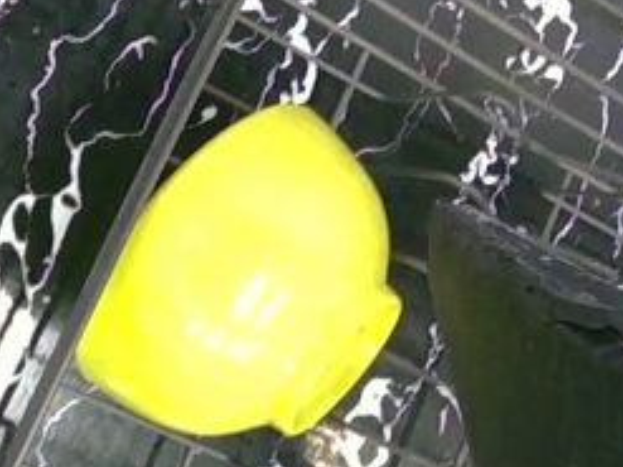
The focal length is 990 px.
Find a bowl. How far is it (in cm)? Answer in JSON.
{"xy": [243, 309], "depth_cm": 26.7}
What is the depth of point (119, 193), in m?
0.381
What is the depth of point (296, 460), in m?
0.397
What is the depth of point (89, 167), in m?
0.378
